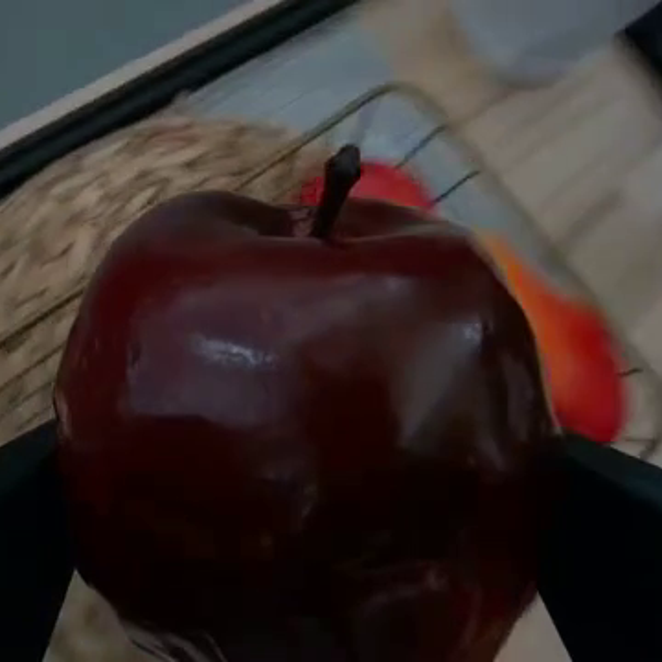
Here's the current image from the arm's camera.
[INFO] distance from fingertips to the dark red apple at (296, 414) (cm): 4.2
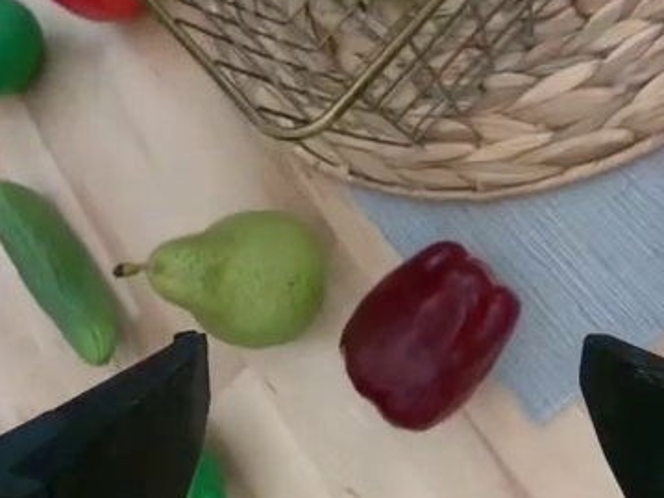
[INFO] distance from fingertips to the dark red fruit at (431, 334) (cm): 15.2
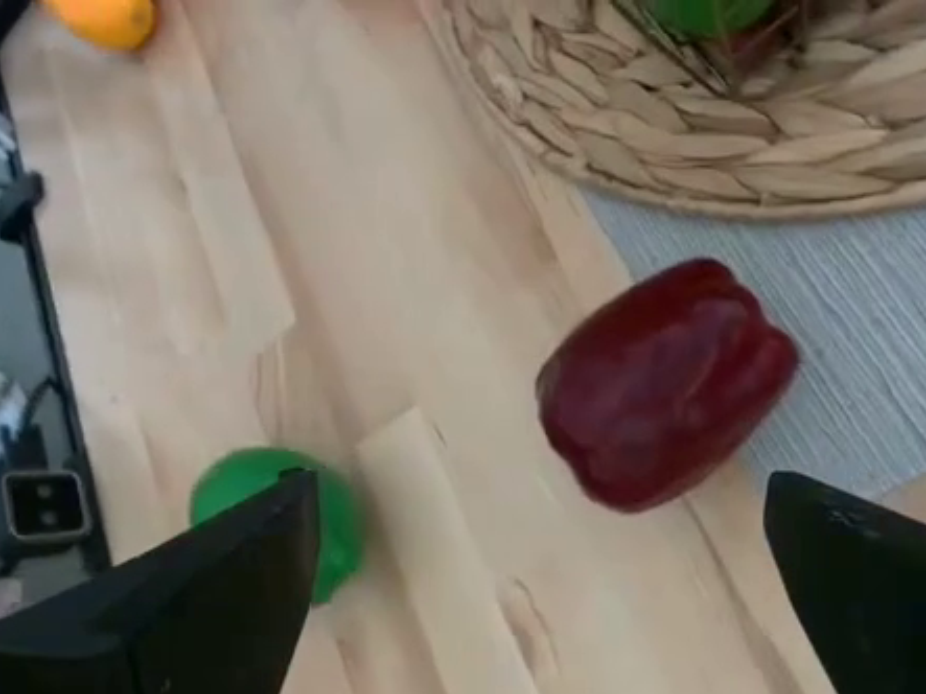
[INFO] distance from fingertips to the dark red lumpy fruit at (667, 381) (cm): 10.7
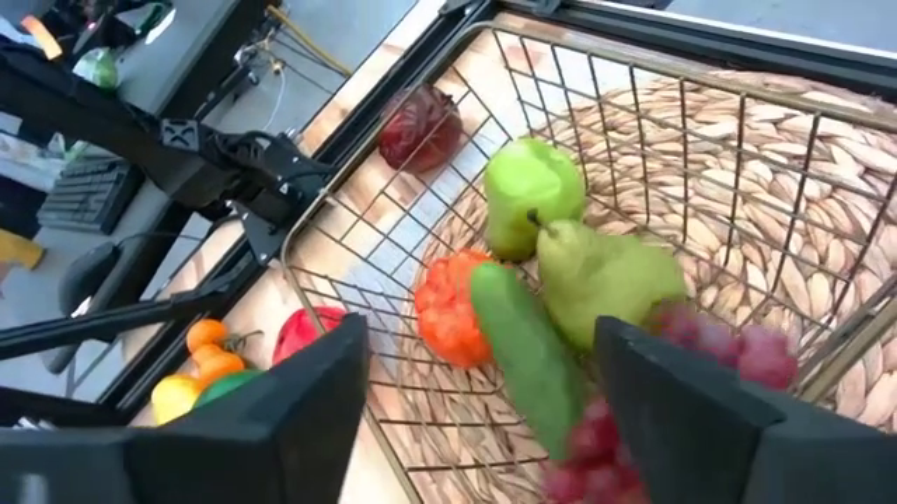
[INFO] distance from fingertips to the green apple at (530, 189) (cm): 21.0
